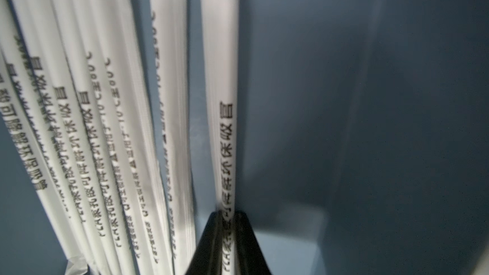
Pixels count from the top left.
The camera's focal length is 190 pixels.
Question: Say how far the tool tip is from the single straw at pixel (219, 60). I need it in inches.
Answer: 2.9 inches.

